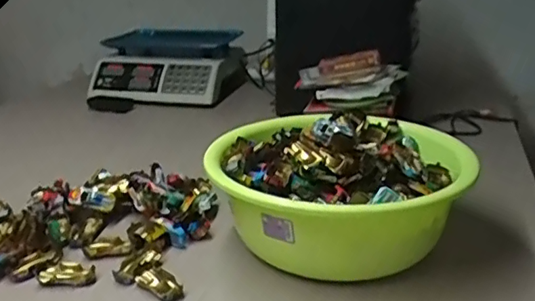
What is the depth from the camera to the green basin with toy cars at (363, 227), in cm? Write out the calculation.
Edge pixels: (203, 168), (480, 168)
Physical span across the view: about 35.0 cm
Span in the image = 480 - 203 = 277 px
Focal length: about 540 px
Depth = focal length * physical span / span in the image = 540 * 35.0 / 277 = 68.2 cm
